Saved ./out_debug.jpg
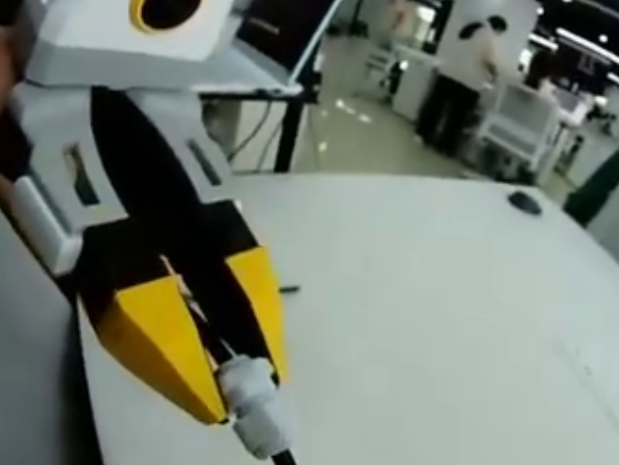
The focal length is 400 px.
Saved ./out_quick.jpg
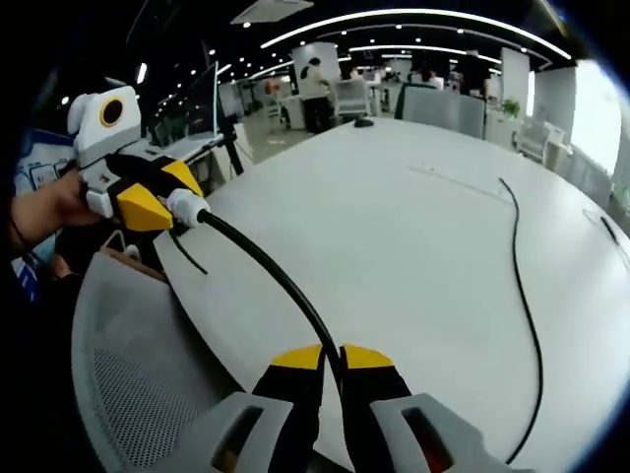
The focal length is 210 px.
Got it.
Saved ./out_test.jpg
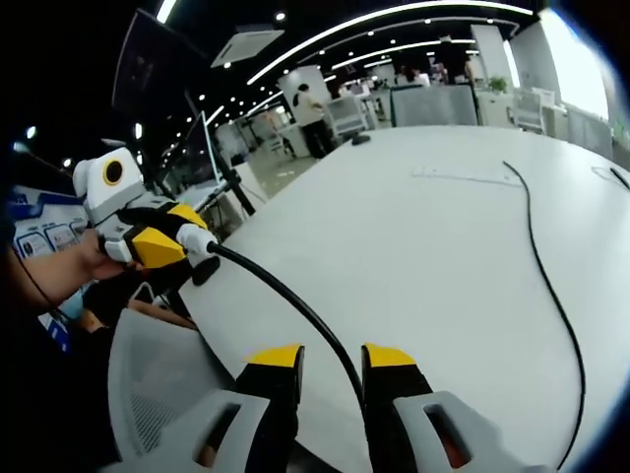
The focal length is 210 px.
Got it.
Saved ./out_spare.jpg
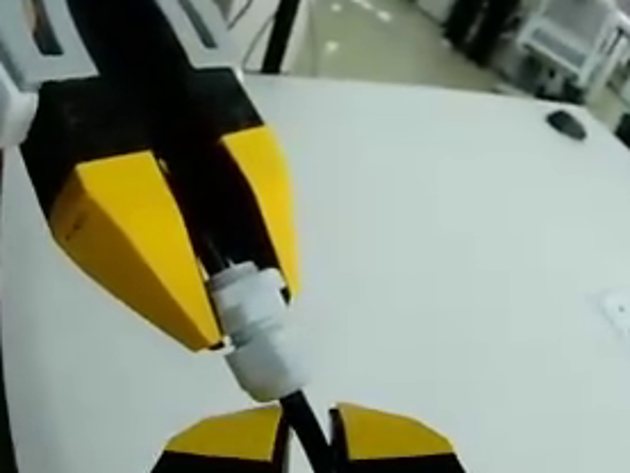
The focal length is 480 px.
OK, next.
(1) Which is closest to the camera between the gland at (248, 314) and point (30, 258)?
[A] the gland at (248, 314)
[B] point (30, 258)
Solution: A
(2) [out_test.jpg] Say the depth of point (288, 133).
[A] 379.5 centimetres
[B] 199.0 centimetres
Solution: A
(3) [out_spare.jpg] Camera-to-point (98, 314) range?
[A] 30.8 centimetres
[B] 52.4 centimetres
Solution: A
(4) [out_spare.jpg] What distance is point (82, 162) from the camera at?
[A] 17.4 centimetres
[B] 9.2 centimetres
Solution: B
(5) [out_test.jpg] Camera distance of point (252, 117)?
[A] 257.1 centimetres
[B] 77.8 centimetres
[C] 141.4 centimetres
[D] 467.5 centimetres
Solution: D
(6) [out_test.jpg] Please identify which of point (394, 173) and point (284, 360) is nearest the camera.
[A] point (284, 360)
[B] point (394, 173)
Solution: A
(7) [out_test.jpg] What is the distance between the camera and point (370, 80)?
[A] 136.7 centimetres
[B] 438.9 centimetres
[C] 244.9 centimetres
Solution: B
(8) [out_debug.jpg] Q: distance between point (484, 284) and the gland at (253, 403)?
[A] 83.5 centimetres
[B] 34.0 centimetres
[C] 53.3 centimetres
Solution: C
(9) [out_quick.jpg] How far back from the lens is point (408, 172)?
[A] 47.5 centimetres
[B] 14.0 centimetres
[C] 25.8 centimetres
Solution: A
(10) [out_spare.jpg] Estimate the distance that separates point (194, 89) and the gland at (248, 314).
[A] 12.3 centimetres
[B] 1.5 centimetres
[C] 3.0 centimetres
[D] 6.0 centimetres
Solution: D
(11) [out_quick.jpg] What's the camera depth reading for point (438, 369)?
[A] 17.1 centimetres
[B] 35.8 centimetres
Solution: A
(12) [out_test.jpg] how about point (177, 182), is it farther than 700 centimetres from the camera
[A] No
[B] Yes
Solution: A
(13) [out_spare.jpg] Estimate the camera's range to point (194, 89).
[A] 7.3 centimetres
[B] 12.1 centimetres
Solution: B
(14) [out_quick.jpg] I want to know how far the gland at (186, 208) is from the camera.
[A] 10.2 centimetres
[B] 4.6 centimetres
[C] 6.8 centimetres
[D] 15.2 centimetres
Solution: A
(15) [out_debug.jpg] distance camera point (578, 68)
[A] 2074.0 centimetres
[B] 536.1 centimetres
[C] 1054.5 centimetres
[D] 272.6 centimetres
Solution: D
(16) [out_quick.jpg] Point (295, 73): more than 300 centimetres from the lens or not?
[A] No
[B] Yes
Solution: B
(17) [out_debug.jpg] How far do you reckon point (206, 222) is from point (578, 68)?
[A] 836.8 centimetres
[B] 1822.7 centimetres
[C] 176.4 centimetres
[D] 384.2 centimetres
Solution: D
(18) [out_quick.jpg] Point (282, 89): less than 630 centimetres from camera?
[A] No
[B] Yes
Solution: B
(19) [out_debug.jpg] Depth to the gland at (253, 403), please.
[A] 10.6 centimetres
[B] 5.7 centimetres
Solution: A
